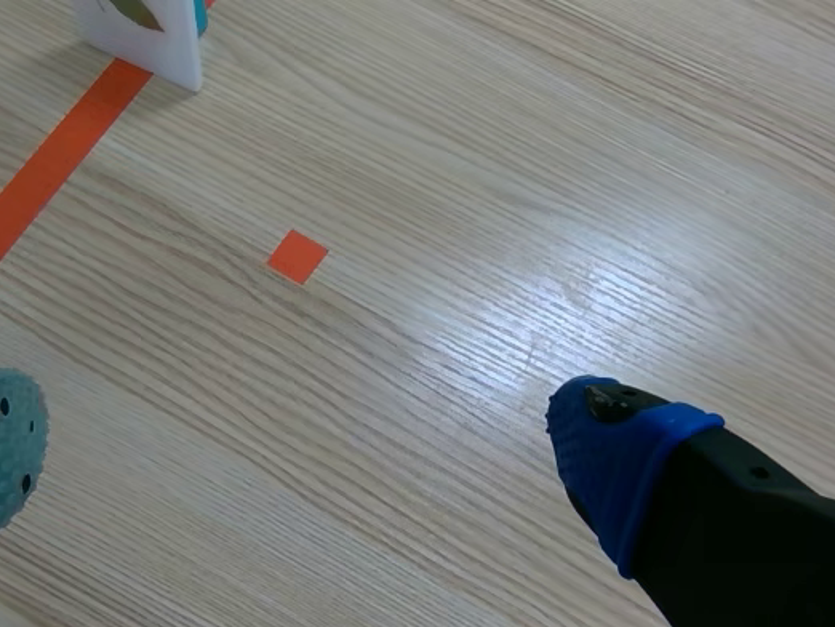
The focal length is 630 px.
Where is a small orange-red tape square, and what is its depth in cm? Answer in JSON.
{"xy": [298, 256], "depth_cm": 27.5}
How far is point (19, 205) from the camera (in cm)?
27.5
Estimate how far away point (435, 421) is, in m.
0.259
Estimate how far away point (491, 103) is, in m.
0.303
